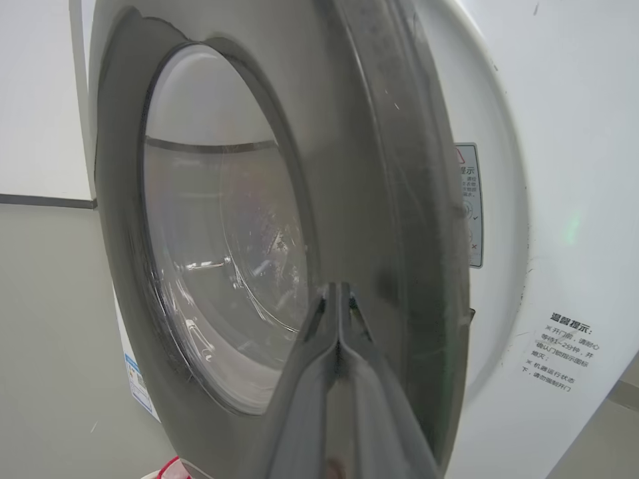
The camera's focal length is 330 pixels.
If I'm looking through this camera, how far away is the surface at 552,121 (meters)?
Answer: approx. 0.161 meters
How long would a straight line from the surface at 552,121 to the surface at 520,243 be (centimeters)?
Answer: approx. 7.1 centimeters
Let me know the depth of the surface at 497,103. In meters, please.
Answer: approx. 0.181 meters
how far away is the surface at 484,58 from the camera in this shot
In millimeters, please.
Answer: approx. 174 millimeters
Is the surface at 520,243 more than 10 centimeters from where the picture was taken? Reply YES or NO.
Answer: YES
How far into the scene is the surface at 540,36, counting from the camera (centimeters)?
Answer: approx. 15.6 centimeters
